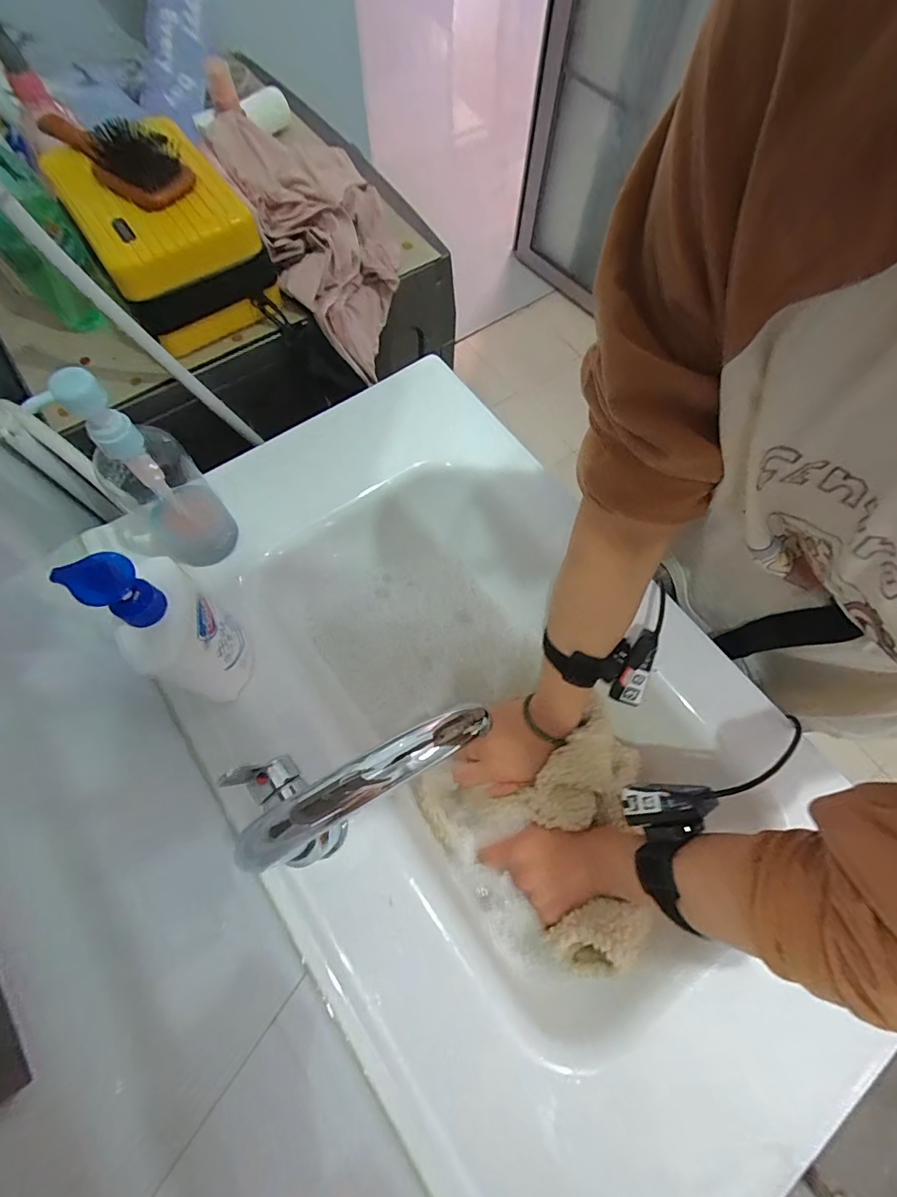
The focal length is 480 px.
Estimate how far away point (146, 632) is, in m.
0.35
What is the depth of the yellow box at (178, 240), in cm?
52.1
